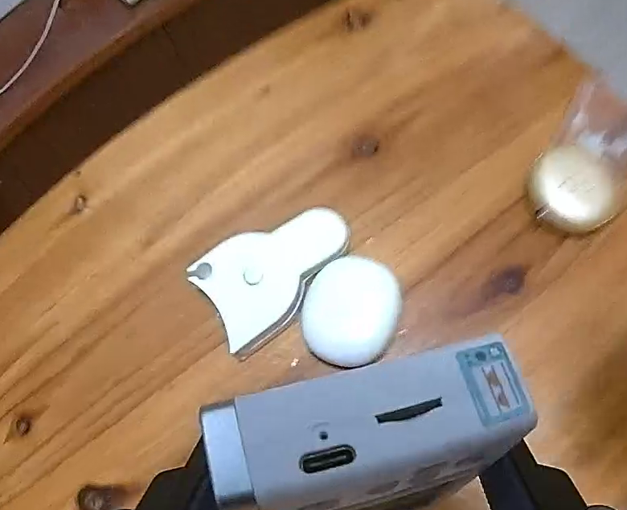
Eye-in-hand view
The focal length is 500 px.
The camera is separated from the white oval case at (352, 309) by 23.0 cm.
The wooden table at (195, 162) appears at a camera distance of 29.7 cm.
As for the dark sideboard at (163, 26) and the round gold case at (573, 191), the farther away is the dark sideboard.
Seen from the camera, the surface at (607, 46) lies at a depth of 107.6 cm.
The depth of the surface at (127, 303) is 26.9 cm.
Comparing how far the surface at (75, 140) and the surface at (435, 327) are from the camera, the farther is the surface at (75, 140).
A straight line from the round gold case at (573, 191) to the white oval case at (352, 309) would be 13.7 cm long.
